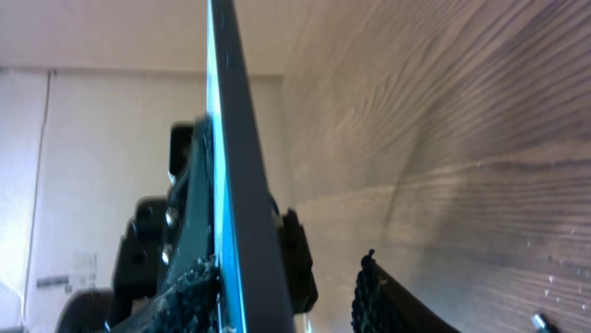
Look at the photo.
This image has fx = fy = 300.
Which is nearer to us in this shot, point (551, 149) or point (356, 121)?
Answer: point (551, 149)
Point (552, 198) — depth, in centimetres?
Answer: approx. 18.7 centimeters
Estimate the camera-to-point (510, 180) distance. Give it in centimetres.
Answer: approx. 21.3 centimeters
